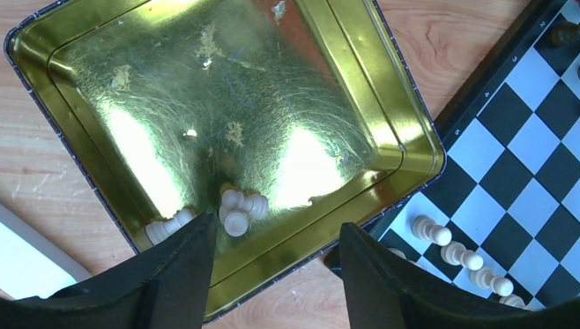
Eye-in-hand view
**Question:** How much farther from the camera is the spot at pixel (523, 45) than the spot at pixel (405, 116)?
[1] 8.1 cm
[2] 3.9 cm
**Answer:** 2

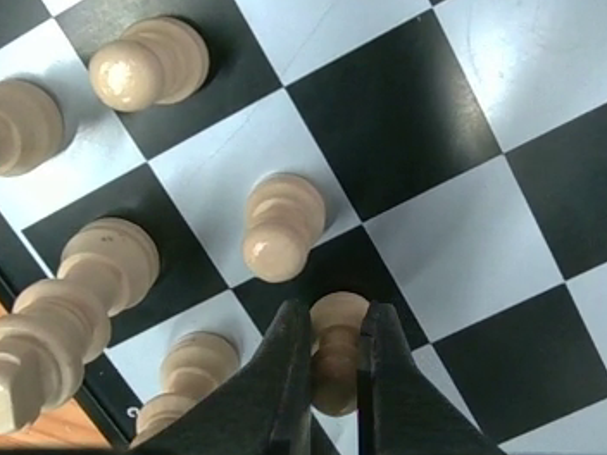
**Question:** How much farther from the camera is the spot at pixel (361, 283) than the spot at pixel (283, 317)?
**Answer:** 2.3 cm

